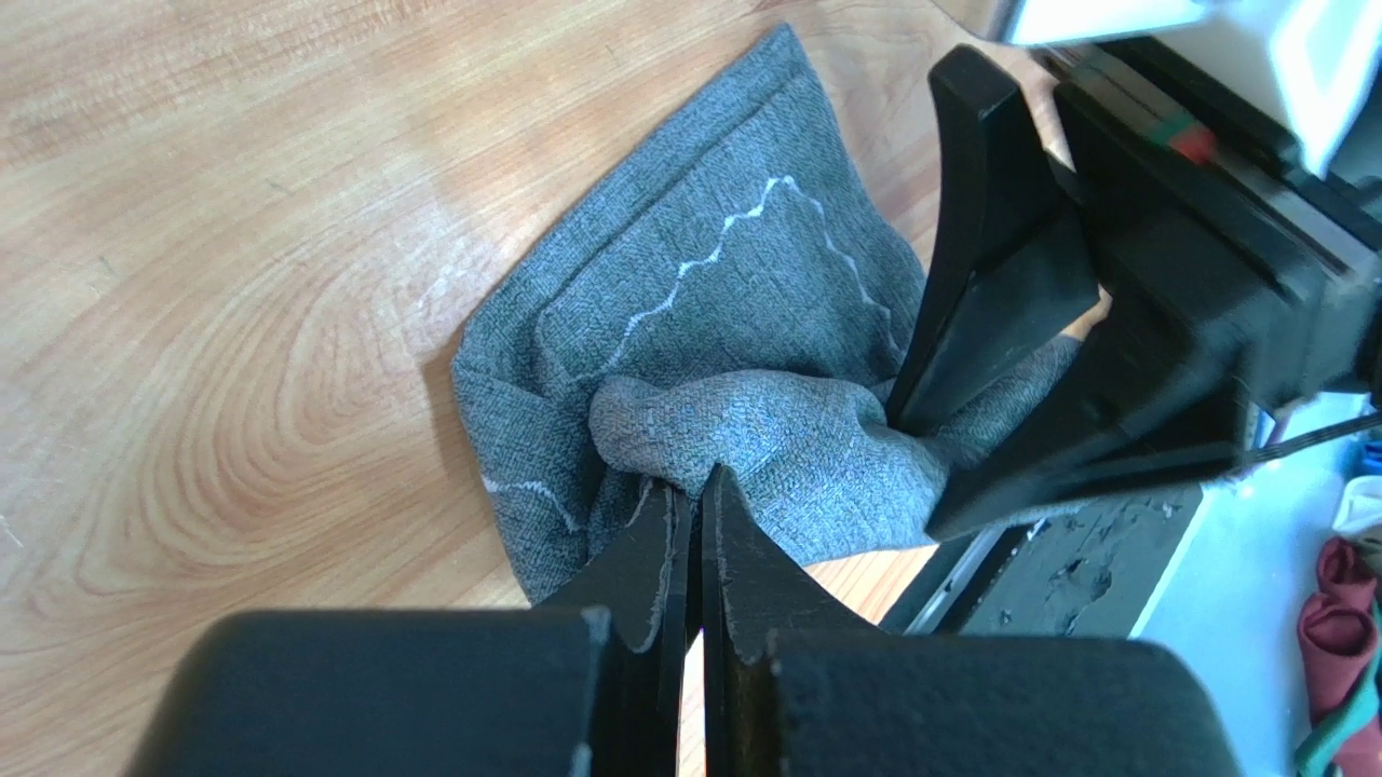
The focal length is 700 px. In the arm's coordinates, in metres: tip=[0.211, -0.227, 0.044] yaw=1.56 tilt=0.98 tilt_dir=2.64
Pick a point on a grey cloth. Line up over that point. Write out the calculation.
Grey cloth: at (683, 343)
Where the gripper would land: (612, 461)
Error right in the image ≈ 0.020 m
Error up in the image ≈ 0.030 m
Image right, in the arm's axes = (cos(yaw), sin(yaw)) = (cos(1.56), sin(1.56)) = (0.011, 1.000)
Image up, in the arm's axes = (-sin(yaw), cos(yaw)) = (-1.000, 0.011)
Move = error right × image right + error up × image up = 0.020 × (0.011, 1.000) + 0.030 × (-1.000, 0.011) = (-0.030, 0.020) m
Target = tip + move = (0.211, -0.227) + (-0.030, 0.020) = (0.181, -0.207) m
Distance to move = √((-0.030)² + 0.020²) = 0.036 m
Lined up to begin with (within 0.02 m)? 0.036 ≥ 0.02, so no
